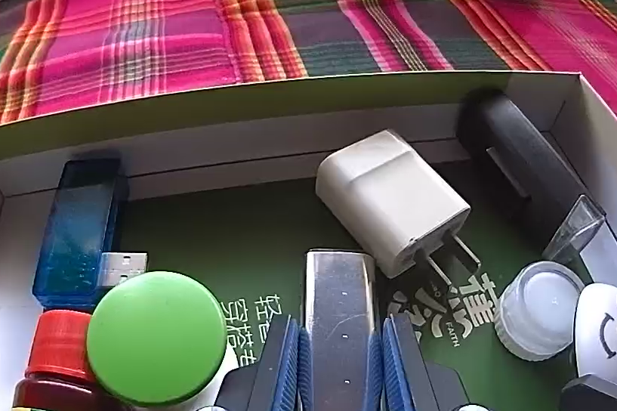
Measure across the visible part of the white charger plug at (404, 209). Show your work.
Real size ≈ 3.4 cm
Opposite edges: (362, 246), (442, 177)
Apparent size = √((442 − 362)² + (246 − 177)²) = 106 px
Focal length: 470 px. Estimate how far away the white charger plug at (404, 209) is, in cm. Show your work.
Depth = focal length × real size ÷ apparent size = 470 × 3.4 ÷ 106 = 15.1 cm
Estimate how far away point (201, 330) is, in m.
0.10
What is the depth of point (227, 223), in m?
0.15
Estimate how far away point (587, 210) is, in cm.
13.7
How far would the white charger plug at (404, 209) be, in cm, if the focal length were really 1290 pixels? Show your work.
Depth = focal length × real size ÷ apparent size = 1290 × 3.4 ÷ 106 = 41.4 cm
